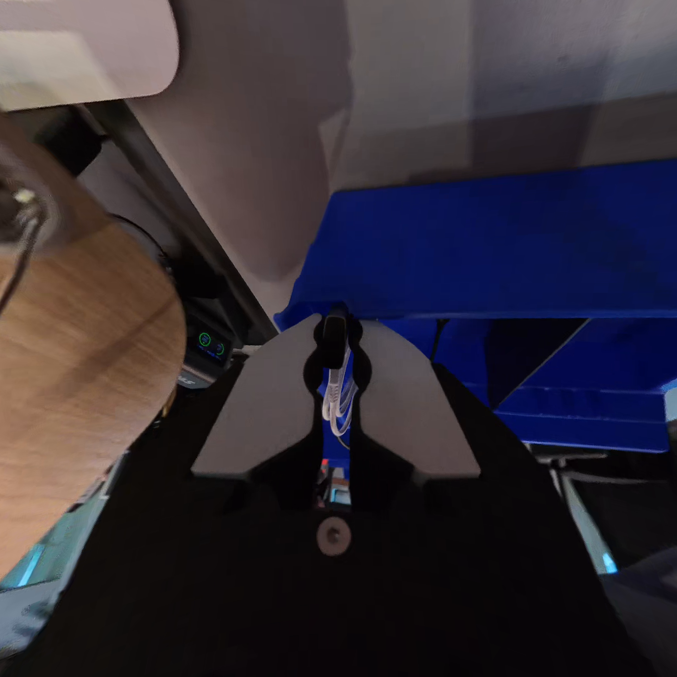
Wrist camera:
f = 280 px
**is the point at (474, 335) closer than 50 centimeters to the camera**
yes

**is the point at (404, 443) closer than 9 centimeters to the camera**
yes

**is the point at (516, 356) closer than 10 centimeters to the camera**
no

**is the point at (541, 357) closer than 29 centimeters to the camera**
yes

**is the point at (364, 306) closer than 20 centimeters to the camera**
yes

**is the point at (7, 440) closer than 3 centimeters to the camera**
no

